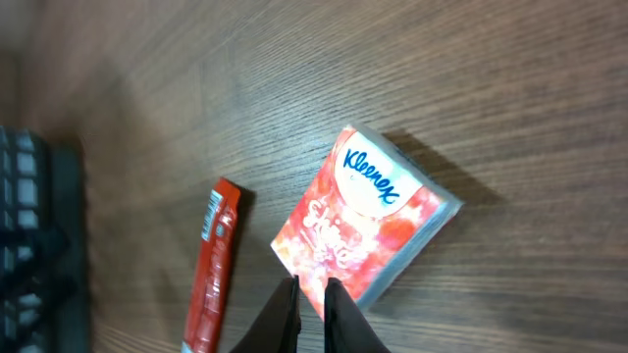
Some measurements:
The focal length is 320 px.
Which sideways error, left or right from the camera's view, does the gripper have when the barcode strip is the reference?
Right.
If you reflected this image in a mirror held along its side edge, would the reflection show the barcode strip to the right or left of the red packet at (x=374, y=209)?
Right.
If the lens is focused on the barcode strip, should I tell the photographer to turn the focus farther or nearer to sharpen the red packet at (x=374, y=209)?
Nearer.
If two balls were rolled at equal speed straight from the camera, one to the barcode strip and one to the red packet at (x=374, y=209), which object would be hit later, the red packet at (x=374, y=209) or the barcode strip?
The barcode strip.
